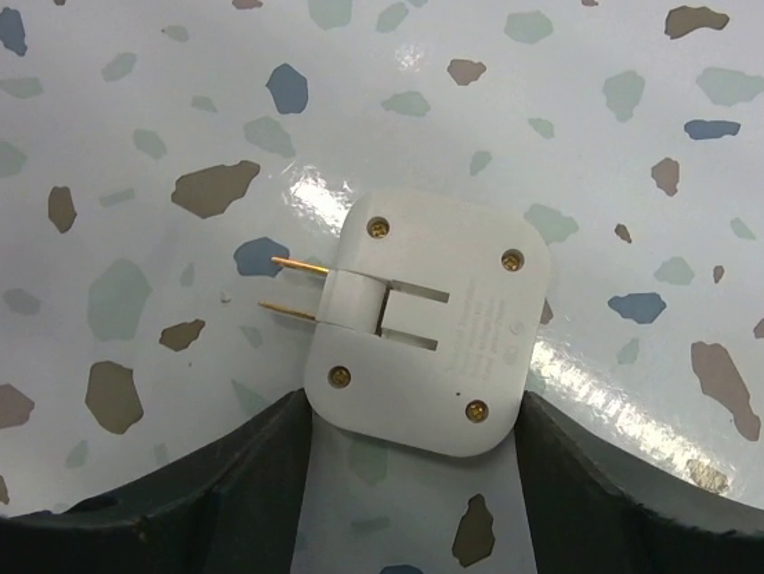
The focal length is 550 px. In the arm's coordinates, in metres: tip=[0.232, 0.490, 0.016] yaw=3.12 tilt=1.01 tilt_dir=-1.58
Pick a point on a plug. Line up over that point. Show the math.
Plug: pixel (426, 317)
Spot straight below the gripper: (412, 405)
Error right in the picture: about 0.004 m
Error up in the picture: about 0.022 m
Picture right, in the arm's axes = (cos(yaw), sin(yaw)) = (cos(3.12), sin(3.12)) = (-1.000, 0.022)
Picture up, in the arm's axes = (-sin(yaw), cos(yaw)) = (-0.022, -1.000)
Move = error right * picture right + error up * picture up = 0.004 * (-1.000, 0.022) + 0.022 * (-0.022, -1.000) = (-0.004, -0.022) m
Goal = tip + move = (0.232, 0.490) + (-0.004, -0.022) = (0.228, 0.468) m
Distance to move = sqrt((-0.004)^2 + (-0.022)^2) = 0.022 m
Lined up already (within 0.02 m)? 0.022 >= 0.02, so no
